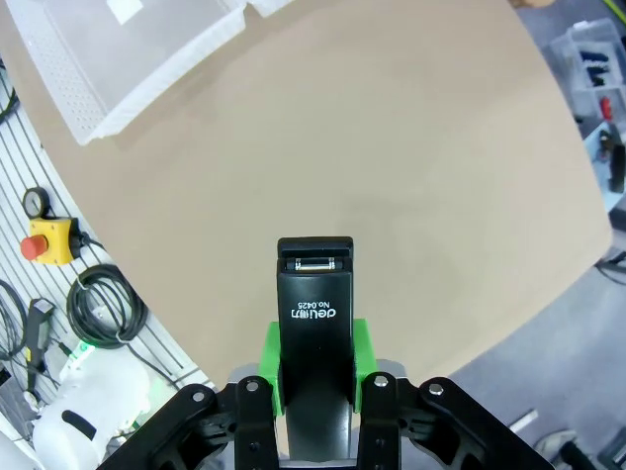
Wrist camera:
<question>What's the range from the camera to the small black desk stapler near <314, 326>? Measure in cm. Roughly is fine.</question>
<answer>12 centimeters, roughly.</answer>
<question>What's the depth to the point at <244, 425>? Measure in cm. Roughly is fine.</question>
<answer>Close to 9 centimeters.</answer>
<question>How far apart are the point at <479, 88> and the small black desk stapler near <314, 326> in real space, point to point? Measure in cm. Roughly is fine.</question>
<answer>Around 37 centimeters.</answer>
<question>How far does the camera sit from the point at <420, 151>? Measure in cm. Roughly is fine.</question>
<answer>It's about 38 centimeters away.</answer>
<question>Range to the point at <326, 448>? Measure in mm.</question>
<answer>Its depth is about 126 millimeters.</answer>
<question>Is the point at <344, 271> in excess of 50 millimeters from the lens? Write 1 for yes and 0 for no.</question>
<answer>1</answer>
